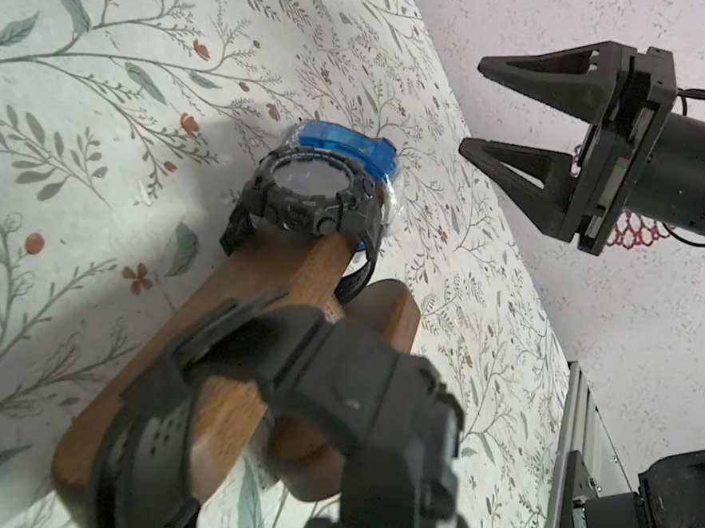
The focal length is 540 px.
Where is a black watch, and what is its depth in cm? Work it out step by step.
Position in the image: (309, 191)
Endpoints: (245, 186), (378, 244)
Size in the image = √((378 - 245)² + (244 - 186)²) = 145 px
Actual size ≈ 6.2 cm
Distance = focal length · actual size / size in the image = 540 · 6.2 / 145 = 23.1 cm
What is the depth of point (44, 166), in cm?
18.3
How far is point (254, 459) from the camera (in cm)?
21.2
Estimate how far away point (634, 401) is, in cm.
83.3
